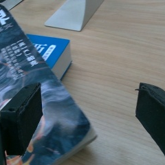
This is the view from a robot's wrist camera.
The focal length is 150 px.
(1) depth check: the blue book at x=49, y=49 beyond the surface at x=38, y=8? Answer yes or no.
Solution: No
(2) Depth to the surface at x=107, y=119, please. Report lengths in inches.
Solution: 6.6 in
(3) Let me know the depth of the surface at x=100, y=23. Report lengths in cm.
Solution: 28.3 cm
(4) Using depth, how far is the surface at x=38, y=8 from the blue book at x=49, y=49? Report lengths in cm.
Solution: 23.1 cm
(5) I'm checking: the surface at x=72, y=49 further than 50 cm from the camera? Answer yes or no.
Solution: No
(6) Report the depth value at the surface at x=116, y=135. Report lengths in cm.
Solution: 15.5 cm
